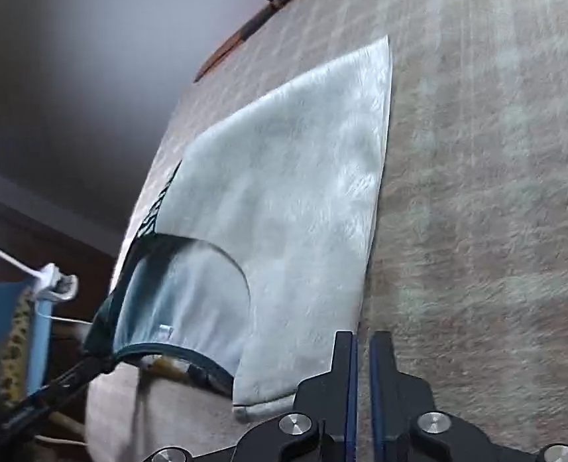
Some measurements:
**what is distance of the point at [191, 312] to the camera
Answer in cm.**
24.5 cm

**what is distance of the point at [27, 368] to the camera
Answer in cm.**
60.1 cm

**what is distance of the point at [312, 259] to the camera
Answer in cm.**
18.7 cm

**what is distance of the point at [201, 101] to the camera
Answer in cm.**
50.6 cm

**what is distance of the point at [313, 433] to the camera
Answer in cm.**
7.4 cm

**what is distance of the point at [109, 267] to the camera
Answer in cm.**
156.6 cm

